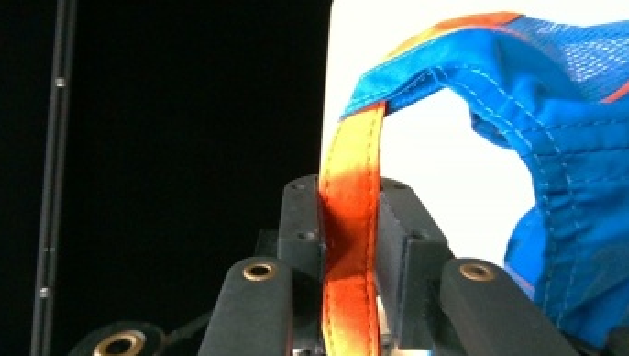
- Tell me the distance between the camera and the spot at pixel <264, 301>. I need it in cm.
= 6.4
- Tell me the distance between the camera and the spot at pixel <200, 120>. I need it in cm.
= 114.7
- Tell me the distance between the camera and the spot at pixel <204, 90>. I need it in cm.
= 114.9
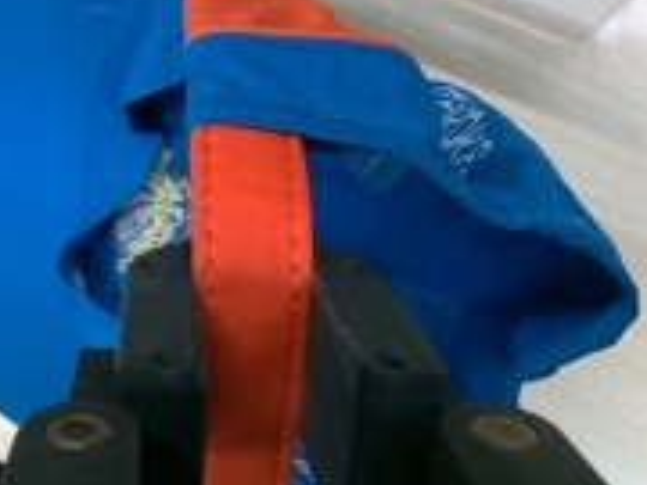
- Tell me the distance between the camera and the blue cap at <26, 134>. I need it in cm.
= 29.7
- Tell me the distance between the camera and the spot at pixel <558, 19>. I need it in cm.
= 28.1
- Tell me the distance between the camera and the spot at pixel <339, 375>. I need it in cm.
= 8.4
